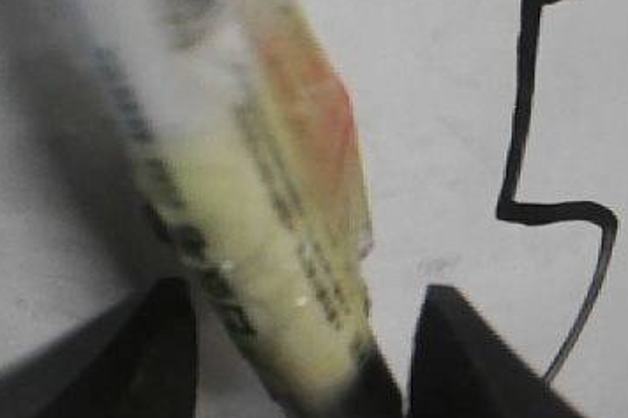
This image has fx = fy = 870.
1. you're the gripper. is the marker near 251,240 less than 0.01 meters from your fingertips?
No
